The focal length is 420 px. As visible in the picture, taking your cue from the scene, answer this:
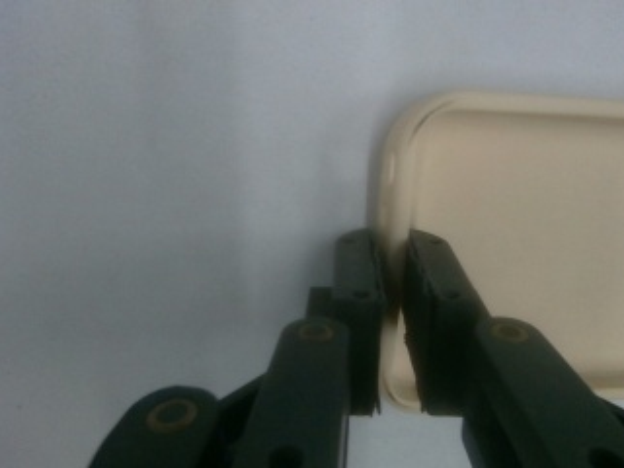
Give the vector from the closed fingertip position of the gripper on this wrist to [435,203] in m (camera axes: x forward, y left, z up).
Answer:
(-0.020, -0.009, 0.015)

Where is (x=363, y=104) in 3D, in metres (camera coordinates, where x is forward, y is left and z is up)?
(0.095, -0.012, 0.029)

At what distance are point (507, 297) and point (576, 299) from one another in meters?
0.019

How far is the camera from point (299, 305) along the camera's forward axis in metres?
0.107

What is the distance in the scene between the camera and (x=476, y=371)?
64mm

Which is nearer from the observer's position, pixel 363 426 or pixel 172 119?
pixel 172 119

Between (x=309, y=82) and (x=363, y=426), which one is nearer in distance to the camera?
(x=309, y=82)

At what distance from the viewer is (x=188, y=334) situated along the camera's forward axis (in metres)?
0.106

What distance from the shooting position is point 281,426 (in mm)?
50

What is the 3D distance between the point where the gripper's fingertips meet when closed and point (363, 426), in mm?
47

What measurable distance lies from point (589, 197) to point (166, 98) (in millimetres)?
97

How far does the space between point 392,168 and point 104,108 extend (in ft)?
0.202

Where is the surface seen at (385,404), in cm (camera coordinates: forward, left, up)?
(11.3, -2.0, -4.6)

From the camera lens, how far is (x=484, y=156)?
0.089 metres

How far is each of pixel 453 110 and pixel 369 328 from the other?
51 mm

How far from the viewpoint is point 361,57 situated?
9.2cm

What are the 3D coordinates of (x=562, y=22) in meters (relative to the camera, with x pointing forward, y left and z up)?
(0.095, -0.059, 0.050)

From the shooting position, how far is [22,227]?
0.095 meters

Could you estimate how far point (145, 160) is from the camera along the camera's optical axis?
3.71 inches

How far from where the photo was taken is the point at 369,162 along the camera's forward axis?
99mm

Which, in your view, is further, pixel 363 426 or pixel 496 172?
pixel 363 426

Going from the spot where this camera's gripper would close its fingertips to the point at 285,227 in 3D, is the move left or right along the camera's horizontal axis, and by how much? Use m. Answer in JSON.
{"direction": "left", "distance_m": 0.025}

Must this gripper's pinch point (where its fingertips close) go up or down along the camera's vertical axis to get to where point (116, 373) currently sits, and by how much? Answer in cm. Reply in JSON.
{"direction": "down", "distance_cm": 2.5}

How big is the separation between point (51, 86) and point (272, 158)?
0.149ft

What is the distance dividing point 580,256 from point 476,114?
45 mm
